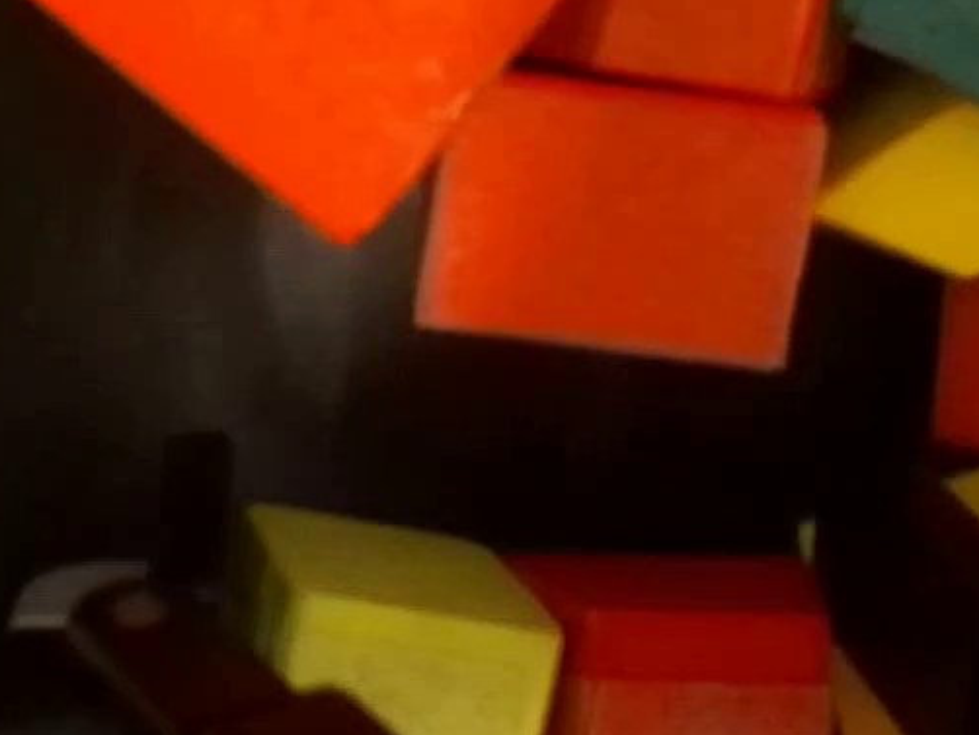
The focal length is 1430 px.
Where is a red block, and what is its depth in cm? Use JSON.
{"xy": [626, 192], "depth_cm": 13.4}
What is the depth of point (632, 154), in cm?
13.2
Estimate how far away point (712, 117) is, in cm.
13.0
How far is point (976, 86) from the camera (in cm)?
12.7
